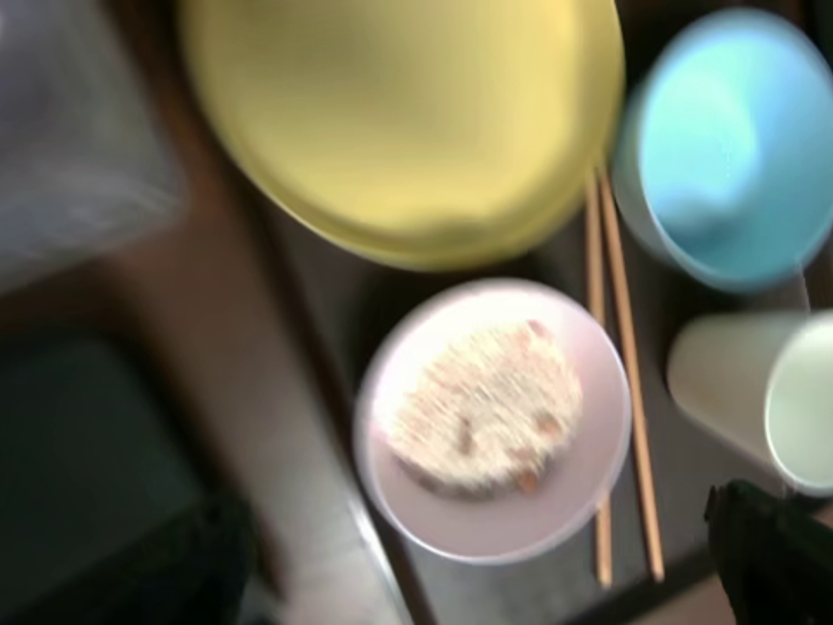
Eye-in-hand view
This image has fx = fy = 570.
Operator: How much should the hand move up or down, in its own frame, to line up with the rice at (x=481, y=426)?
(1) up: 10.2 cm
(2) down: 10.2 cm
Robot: 2
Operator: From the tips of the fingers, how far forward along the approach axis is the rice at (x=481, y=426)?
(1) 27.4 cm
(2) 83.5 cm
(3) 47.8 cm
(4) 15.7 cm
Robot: 4
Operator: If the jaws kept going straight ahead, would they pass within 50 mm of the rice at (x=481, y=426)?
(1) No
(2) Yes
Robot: 1
